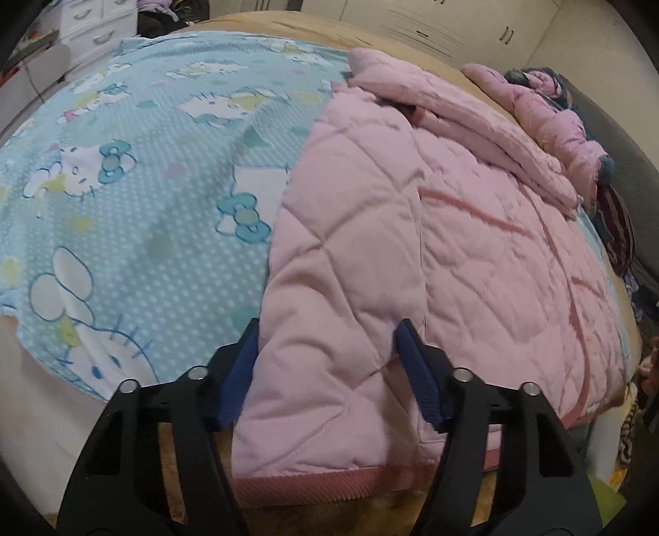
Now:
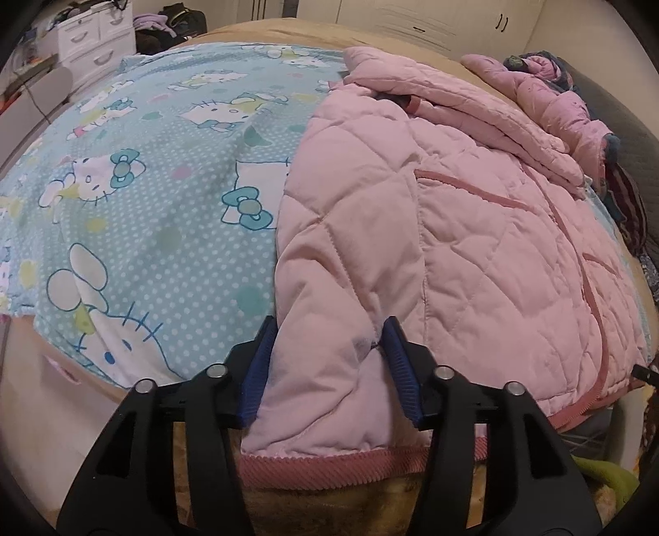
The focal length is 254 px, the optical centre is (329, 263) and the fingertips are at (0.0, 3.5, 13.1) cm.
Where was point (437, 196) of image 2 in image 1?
[439, 218]
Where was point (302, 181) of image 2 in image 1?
[302, 195]
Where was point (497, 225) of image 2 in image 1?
[496, 251]
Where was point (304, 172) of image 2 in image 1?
[306, 185]
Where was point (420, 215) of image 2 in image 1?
[422, 236]
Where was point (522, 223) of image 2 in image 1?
[519, 249]
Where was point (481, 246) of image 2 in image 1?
[479, 272]
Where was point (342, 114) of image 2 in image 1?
[346, 120]
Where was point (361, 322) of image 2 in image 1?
[361, 348]
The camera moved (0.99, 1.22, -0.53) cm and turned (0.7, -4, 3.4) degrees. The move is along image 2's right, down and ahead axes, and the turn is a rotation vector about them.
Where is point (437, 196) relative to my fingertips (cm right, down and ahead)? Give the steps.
Same point in image 1: (439, 218)
Lens distortion: small
Without the rotation = (439, 218) rotated by (-0.7, 4, -3.4) degrees = (458, 213)
Parallax in x = 458 − 437 = 21 px
Pixels from centre = 458 − 329 = 129 px
Depth = (focal length × move right − pixels from centre × move ahead) / parallax = (254 × 0.99 − 129 × (-0.53)) / 21 = (251.46 − (-68.37)) / 21 = 319.83 / 21 = 15.2 cm
Right of the camera ≈ 7.1 cm
Down from the camera ≈ -4.4 cm
Offset = (right, down, depth) − fingertips = (7.1, -4.4, 15.2) − (0.0, 3.5, 13.1) = (7.1, -7.9, 2.1) cm
Between the fingers? no
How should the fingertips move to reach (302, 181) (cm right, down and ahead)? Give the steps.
Same point in image 1: (302, 195)
Lens distortion: small
Without the rotation = (302, 195) rotated by (-0.7, 4, -3.4) degrees = (316, 200)
Parallax in y = 200 − 181 = 19 px
Pixels from centre = 200 − 263 = -63 px
Depth = (focal length × move down − pixels from centre × move ahead) / parallax = (254 × 1.22 − (-63) × (-0.53)) / 19 = (309.88 − 33.39) / 19 = 276.49 / 19 = 14.6 cm
Right of the camera ≈ -1.6 cm
Down from the camera ≈ -4.9 cm
Offset = (right, down, depth) − fingertips = (-1.6, -4.9, 14.6) − (0.0, 3.5, 13.1) = (-1.6, -8.4, 1.5) cm
Between the fingers? no
